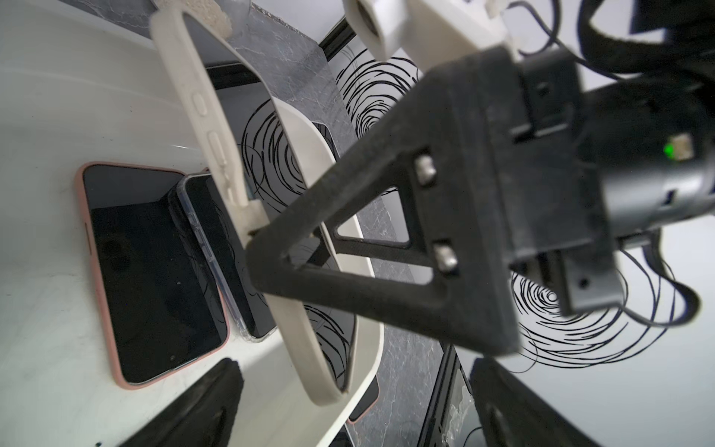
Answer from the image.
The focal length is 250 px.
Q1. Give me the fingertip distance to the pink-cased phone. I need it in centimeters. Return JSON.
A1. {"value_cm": 17.4}

